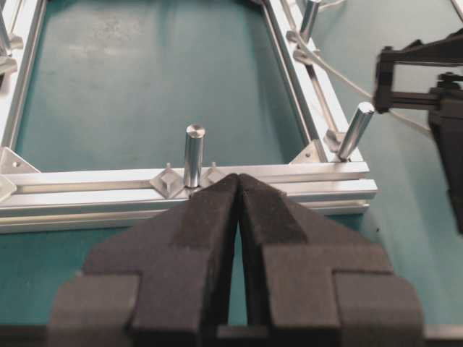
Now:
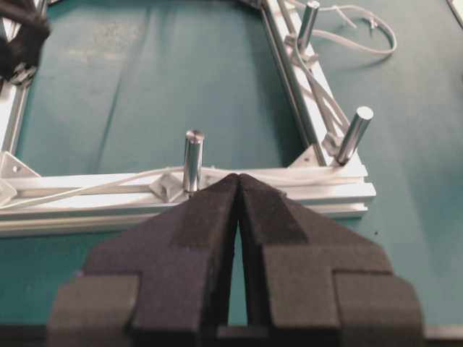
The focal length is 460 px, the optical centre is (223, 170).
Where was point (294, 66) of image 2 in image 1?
[295, 61]
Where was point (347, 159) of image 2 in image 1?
[349, 155]
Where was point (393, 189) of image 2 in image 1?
[395, 184]
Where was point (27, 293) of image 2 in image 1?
[28, 289]
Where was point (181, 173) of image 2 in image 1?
[182, 168]
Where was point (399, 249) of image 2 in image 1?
[401, 244]
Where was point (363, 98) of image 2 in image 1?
[364, 92]
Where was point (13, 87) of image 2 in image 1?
[13, 81]
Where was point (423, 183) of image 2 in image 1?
[425, 179]
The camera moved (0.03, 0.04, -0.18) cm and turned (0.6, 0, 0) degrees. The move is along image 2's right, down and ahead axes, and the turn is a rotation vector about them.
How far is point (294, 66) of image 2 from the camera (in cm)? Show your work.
Match in image 1: (295, 61)
Lens distortion: small
With the camera's turn undone = (295, 61) rotated by (-0.6, 0, 0) degrees = (295, 66)
Disparity in x = 295 − 294 = 1 px, too small to triangulate
Estimated depth ≈ 44.6 cm
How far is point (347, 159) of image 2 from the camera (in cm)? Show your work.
Match in image 1: (349, 155)
Lens distortion: small
With the camera's turn undone = (349, 155) rotated by (-0.6, 0, 0) degrees = (349, 160)
Disparity in x = 349 − 347 = 2 px, too small to triangulate
Estimated depth ≈ 35.9 cm
